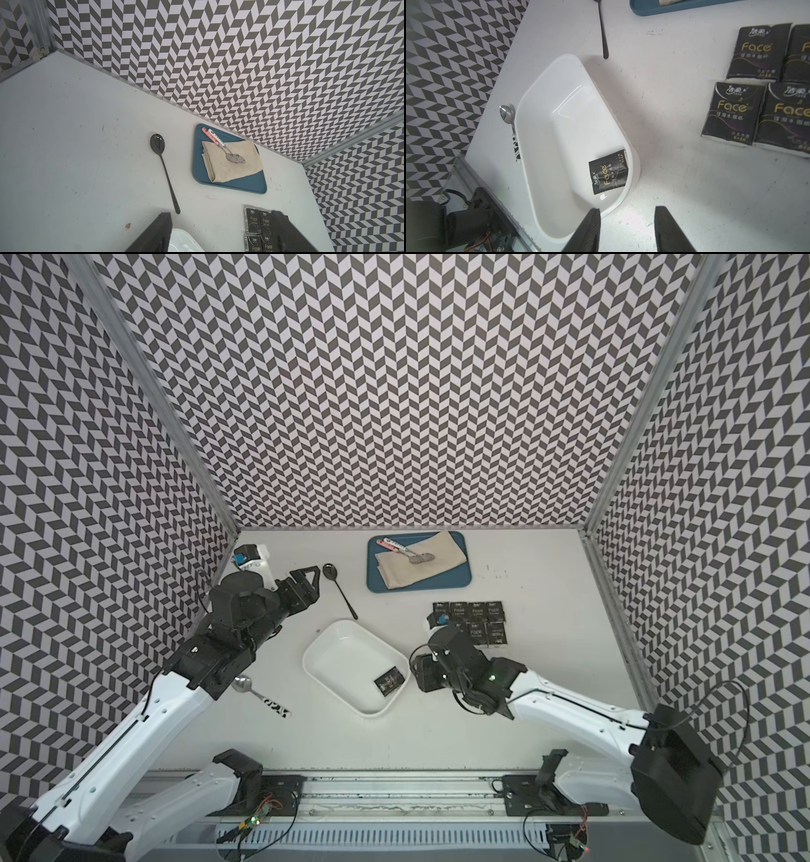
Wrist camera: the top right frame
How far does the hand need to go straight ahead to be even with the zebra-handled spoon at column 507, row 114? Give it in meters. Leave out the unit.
0.273

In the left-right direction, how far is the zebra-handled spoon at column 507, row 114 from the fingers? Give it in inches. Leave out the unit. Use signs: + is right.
-11.1

